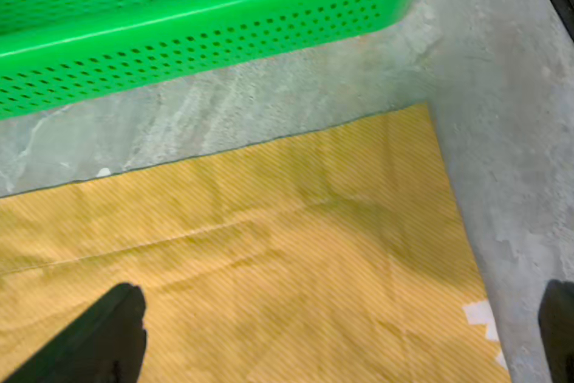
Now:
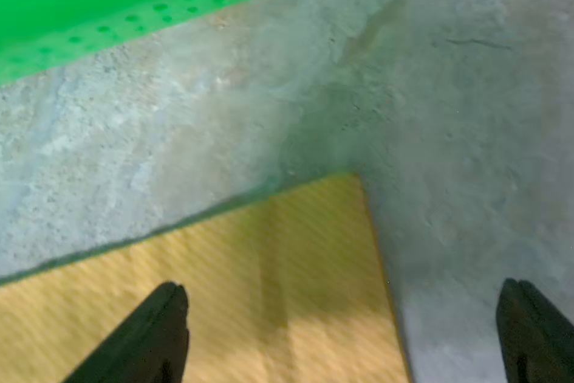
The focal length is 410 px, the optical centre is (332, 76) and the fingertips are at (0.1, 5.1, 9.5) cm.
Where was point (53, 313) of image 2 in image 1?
[284, 155]
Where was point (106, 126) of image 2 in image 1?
[305, 82]
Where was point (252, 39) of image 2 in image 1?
[373, 51]
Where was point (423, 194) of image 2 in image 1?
[455, 116]
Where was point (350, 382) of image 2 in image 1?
[423, 193]
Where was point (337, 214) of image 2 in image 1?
[416, 120]
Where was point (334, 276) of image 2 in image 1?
[416, 146]
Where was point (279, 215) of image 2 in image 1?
[389, 120]
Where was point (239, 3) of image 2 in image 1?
[368, 34]
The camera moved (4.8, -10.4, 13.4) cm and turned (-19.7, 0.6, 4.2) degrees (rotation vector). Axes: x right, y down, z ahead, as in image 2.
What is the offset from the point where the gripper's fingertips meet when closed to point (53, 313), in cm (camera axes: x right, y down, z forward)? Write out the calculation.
Match in image 1: (284, 155)
Lens distortion: small
Without the rotation = (284, 155) rotated by (19.7, -0.6, -4.2) degrees = (281, 16)
Parallax in y = 16 − 313 = -297 px
Pixels from centre = 16 − 76 = -60 px
Depth = (focal length × move down − pixels from centre × move ahead) ÷ parallax = (410 × (-10.4) − (-60) × 13.4) ÷ (-297) = (-4264 − (-804)) ÷ (-297) = -3460 ÷ (-297) = 11.6 cm
Right of the camera ≈ -7.9 cm
Down from the camera ≈ 6.3 cm
From the fingertips = (right, down, depth) − fingertips = (-7.9, 6.3, 11.6) − (0.1, 5.1, 9.5) = (-8.0, 1.2, 2.1) cm
Between the fingers? no
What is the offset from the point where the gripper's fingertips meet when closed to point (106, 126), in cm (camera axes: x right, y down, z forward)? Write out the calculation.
Match in image 1: (305, 82)
Lens distortion: small
Without the rotation = (305, 82) rotated by (19.7, -0.6, -4.2) degrees = (294, -62)
Parallax in x = 294 − 106 = 188 px
Pixels from centre = 294 − 332 = -38 px
Depth = (focal length × move right − pixels from centre × move ahead) ÷ parallax = (410 × 4.8 − (-38) × 13.4) ÷ 188 = (1968 − (-509.2)) ÷ 188 = 2477.2 ÷ 188 = 13.2 cm
Right of the camera = (x − centre x) × depth ÷ focal length = (106 − 332) × 13.2 ÷ 410 = -7.3 cm
Down from the camera = (y − centre y) × depth ÷ focal length = (126 − 76) × 13.2 ÷ 410 = 1.6 cm
From the fingertips = (right, down, depth) − fingertips = (-7.3, 1.6, 13.2) − (0.1, 5.1, 9.5) = (-7.4, -3.5, 3.7) cm
Between the fingers? no
